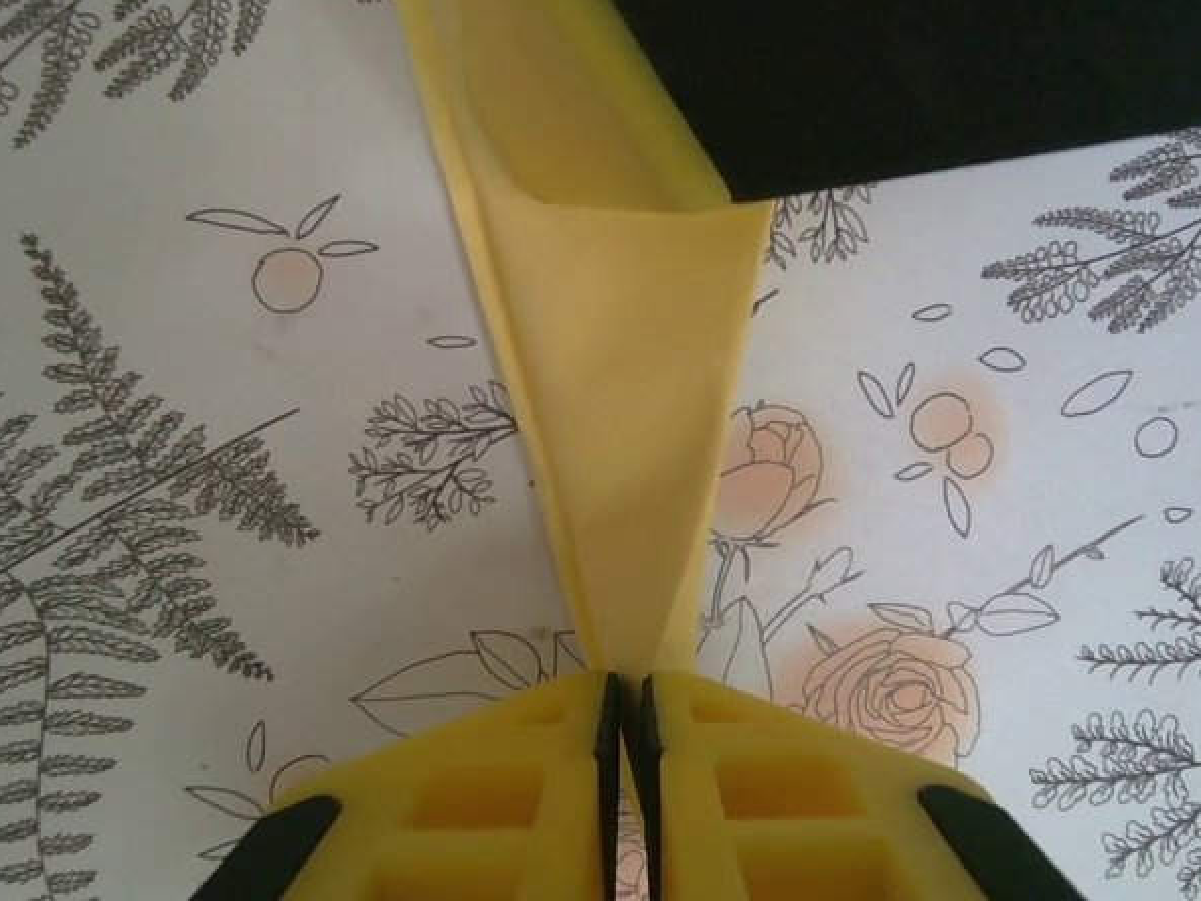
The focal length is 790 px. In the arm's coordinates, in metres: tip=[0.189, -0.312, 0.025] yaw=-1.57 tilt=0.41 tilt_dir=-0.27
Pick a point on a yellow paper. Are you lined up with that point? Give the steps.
Yellow paper: at (614, 294)
Spot straight below the gripper: (619, 672)
Offset right in the picture ≈ 0.000 m
Offset up in the picture ≈ 0.049 m
Picture right, in the arm's axes = (cos(yaw), sin(yaw)) = (cos(-1.57), sin(-1.57)) = (0.001, -1.000)
Picture up, in the arm's axes = (-sin(yaw), cos(yaw)) = (1.000, 0.001)
Move = offset right × picture right + offset up × picture up = 0.000 × (0.001, -1.000) + 0.049 × (1.000, 0.001) = (0.049, 0.000) m
Goal = tip + move = (0.189, -0.312) + (0.049, 0.000) = (0.238, -0.312) m
Length of the move = √(0.049² + 0.000²) = 0.049 m
Lined up (within 0.02 m)? 0.049 ≥ 0.02, so no
